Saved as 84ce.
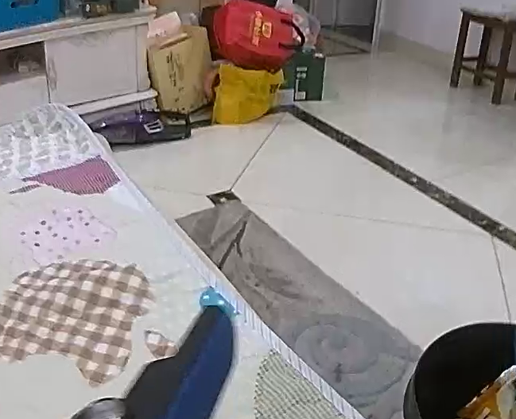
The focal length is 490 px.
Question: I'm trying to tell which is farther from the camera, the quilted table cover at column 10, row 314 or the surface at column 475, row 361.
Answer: surface at column 475, row 361

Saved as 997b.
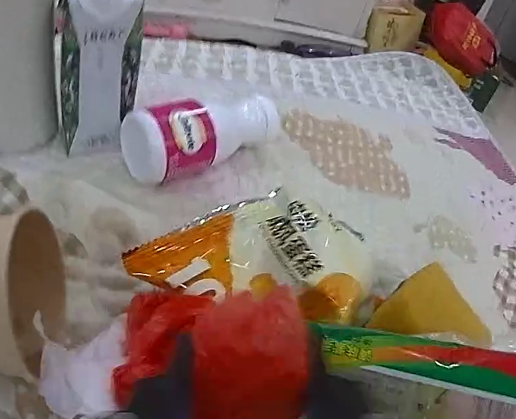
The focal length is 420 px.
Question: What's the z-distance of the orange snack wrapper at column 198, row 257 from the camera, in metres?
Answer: 0.17

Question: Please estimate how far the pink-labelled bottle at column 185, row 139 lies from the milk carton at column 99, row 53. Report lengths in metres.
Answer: 0.08

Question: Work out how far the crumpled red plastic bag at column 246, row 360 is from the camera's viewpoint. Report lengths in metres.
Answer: 0.10

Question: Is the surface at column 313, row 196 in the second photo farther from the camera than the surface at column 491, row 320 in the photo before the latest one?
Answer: nope

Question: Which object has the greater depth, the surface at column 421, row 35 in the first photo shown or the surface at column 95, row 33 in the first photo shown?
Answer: surface at column 421, row 35 in the first photo shown

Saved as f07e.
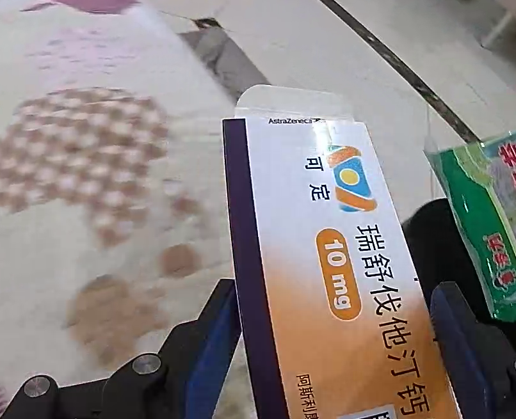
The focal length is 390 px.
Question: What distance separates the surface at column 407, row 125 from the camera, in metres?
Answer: 1.14

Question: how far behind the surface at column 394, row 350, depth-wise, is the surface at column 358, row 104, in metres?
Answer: 1.04

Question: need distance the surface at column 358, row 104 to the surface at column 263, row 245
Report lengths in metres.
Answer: 1.11

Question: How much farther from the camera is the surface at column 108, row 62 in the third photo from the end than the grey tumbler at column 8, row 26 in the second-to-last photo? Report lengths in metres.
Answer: 1.55

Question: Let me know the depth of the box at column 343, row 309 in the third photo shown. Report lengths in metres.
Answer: 0.11

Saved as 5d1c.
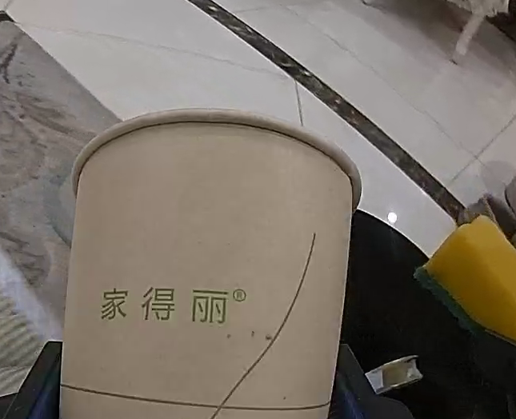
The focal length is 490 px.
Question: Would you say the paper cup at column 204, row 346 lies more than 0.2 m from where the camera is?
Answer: nope

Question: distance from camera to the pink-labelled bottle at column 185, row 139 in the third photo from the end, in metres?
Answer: 0.25

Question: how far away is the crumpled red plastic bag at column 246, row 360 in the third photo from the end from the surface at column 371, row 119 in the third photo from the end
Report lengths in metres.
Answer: 0.36

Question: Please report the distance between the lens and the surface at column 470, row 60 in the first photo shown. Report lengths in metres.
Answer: 2.64

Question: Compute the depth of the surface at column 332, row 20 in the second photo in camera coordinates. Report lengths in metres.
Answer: 1.65

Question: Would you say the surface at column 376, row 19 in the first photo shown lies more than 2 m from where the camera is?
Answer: yep

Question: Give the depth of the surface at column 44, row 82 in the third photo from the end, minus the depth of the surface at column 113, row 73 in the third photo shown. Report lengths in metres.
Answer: -0.04

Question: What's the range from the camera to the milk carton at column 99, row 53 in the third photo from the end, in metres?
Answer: 0.23

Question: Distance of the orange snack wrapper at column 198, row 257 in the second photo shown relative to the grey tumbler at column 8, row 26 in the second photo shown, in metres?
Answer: 0.18

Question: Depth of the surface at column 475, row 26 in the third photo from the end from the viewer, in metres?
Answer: 1.56

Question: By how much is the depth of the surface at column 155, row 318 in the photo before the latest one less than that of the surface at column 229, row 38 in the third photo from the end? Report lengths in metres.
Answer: 1.45

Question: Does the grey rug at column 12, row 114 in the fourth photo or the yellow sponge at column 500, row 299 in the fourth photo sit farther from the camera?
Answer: grey rug

